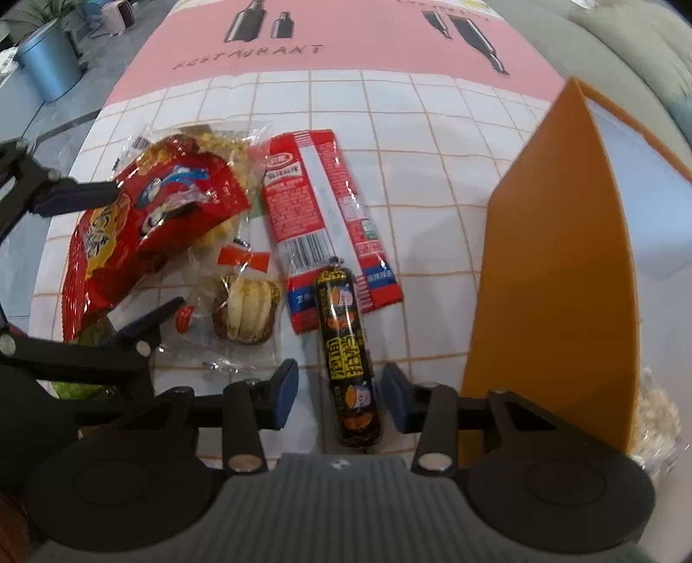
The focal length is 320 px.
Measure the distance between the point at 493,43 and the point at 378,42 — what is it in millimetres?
189

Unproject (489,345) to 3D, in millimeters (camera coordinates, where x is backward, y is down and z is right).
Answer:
(-151, 26, 75)

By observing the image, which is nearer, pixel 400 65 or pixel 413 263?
pixel 413 263

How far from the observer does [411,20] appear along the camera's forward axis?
0.318 meters

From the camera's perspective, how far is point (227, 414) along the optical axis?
2.92 inches

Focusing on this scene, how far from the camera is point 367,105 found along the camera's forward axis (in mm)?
240

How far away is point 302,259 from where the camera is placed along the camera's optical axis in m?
0.180

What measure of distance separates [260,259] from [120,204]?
0.083 meters

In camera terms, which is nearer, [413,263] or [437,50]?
[413,263]

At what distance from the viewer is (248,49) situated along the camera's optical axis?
270 millimetres

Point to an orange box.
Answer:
[549, 277]

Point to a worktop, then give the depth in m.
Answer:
[433,143], 0.228 m

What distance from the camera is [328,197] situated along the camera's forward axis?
0.191 metres

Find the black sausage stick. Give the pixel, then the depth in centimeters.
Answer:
[346, 347], 15.1 centimeters

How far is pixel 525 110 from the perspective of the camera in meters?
0.260

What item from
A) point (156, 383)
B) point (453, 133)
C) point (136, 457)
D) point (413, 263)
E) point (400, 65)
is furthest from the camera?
point (400, 65)

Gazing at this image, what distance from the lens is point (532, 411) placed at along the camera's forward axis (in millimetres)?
75

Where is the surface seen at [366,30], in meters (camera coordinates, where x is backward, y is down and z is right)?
(-0.295, -0.315, 0.031)

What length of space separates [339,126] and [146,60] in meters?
0.299

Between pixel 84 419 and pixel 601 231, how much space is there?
181 mm
